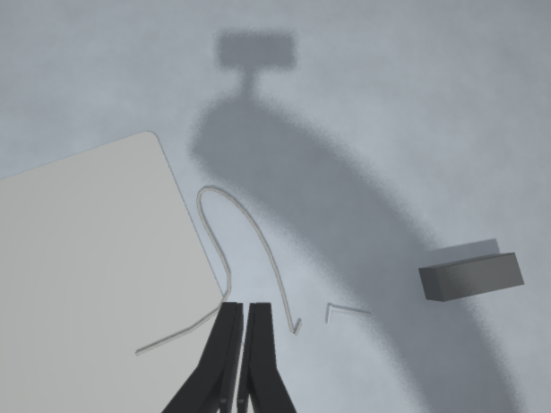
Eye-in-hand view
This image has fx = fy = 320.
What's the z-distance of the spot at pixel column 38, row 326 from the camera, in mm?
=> 268 millimetres from the camera.
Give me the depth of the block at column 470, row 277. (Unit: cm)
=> Roughly 30.6 centimetres.
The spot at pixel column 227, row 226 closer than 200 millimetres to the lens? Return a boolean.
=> False
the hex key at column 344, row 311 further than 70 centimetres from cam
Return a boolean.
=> False
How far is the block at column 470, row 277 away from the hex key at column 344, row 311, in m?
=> About 0.125 metres apart.
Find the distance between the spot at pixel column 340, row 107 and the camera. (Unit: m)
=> It's 0.358 metres away.
